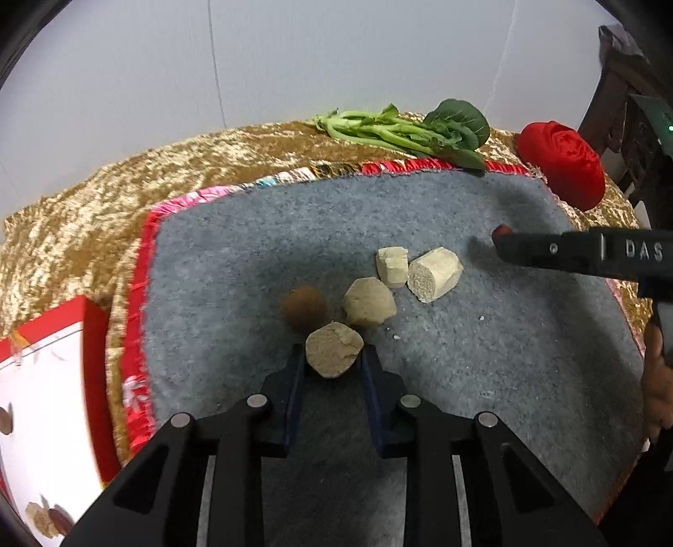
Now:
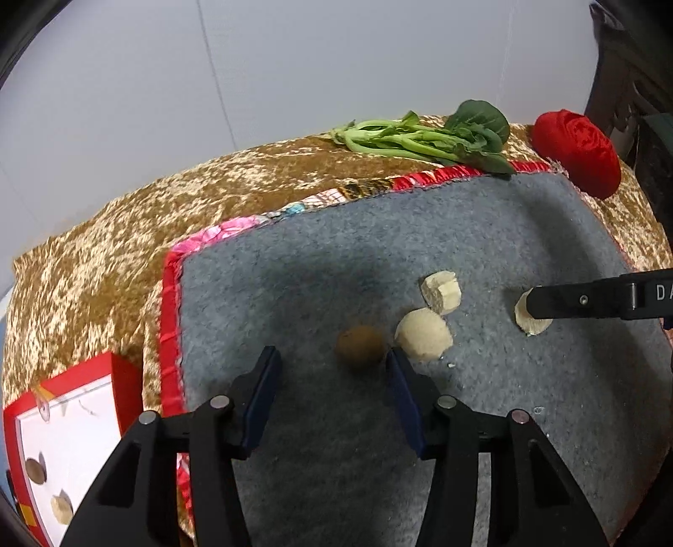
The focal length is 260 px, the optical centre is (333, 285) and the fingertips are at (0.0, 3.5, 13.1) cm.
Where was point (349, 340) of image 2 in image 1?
[293, 298]
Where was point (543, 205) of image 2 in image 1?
[515, 204]
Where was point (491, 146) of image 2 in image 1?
[467, 143]
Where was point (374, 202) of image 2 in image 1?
[341, 182]
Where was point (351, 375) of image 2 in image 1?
[294, 331]
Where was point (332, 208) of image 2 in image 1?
[301, 183]
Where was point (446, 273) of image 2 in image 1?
[399, 249]
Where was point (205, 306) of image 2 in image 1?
[173, 260]
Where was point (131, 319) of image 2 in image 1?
[108, 272]
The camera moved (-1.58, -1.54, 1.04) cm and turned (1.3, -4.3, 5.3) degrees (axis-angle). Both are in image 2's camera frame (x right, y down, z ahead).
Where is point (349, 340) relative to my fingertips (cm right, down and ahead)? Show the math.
In image 1: (293, 298)
Lens distortion: small
Without the rotation = (293, 298) rotated by (-1.3, 4.3, -5.3) degrees = (314, 306)
Shift in x = 314 - 349 = -35 px
Pixels from centre = 314 - 333 = -19 px
Depth = (focal length × move right - pixels from centre × move ahead) / shift = (260 × (-1.58) - (-19) × 1.04) / (-35) = (-410.8 - (-19.76)) / (-35) = -391.04 / (-35) = 11.2 cm
Right of the camera = (x - centre x) × depth / focal length = (349 - 333) × 11.2 / 260 = 0.7 cm
Down from the camera = (y - centre y) × depth / focal length = (340 - 285) × 11.2 / 260 = 2.4 cm
Offset = (right, down, depth) - fingertips = (0.7, 2.4, 11.2) - (0.0, 3.5, 13.1) = (0.7, -1.1, -1.9) cm
If I closed now, would that point be between the fingertips? maybe
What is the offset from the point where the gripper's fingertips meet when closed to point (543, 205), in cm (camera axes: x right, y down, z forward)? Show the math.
In image 1: (515, 204)
Lens distortion: large, but it mostly cancels out here
Without the rotation = (515, 204) rotated by (-1.3, 4.3, -5.3) degrees = (535, 188)
Shift in y = 188 - 205 = -17 px
Pixels from centre = 188 - 285 = -97 px
Depth = (focal length × move down - pixels from centre × move ahead) / shift = (260 × (-1.54) - (-97) × 1.04) / (-17) = (-400.4 - (-100.88)) / (-17) = -299.52 / (-17) = 17.6 cm
Right of the camera ≈ 19.7 cm
Down from the camera ≈ -7.5 cm
Offset = (right, down, depth) - fingertips = (19.7, -7.5, 17.6) - (0.0, 3.5, 13.1) = (19.7, -11.0, 4.5) cm
If I closed now, would that point be between the fingertips? no
